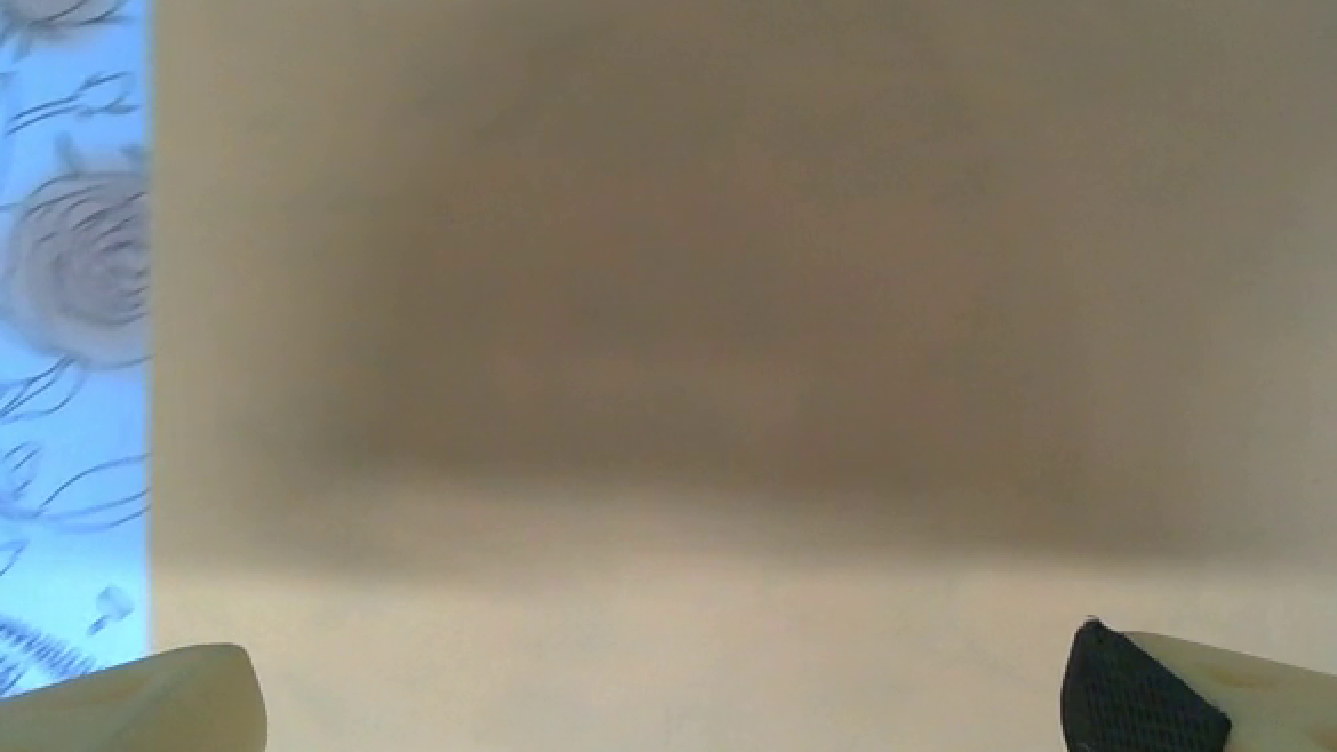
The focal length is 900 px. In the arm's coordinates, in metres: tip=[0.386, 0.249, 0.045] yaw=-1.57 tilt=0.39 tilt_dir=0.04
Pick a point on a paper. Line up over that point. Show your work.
Paper: at (737, 293)
Going straight down, the gripper lands at: (672, 588)
Gap right in the image ≈ 0.010 m
Gap up in the image ≈ 0.041 m
Image right, in the arm's axes = (cos(yaw), sin(yaw)) = (cos(-1.57), sin(-1.57)) = (0.001, -1.000)
Image up, in the arm's axes = (-sin(yaw), cos(yaw)) = (1.000, 0.001)
Move = gap right × image right + gap up × image up = 0.010 × (0.001, -1.000) + 0.041 × (1.000, 0.001) = (0.041, -0.010) m
Target = tip + move = (0.386, 0.249) + (0.041, -0.010) = (0.427, 0.239) m
Distance to move = √(0.041² + (-0.010)²) = 0.042 m
Lined up already (within 0.02 m)? 0.042 ≥ 0.02, so no
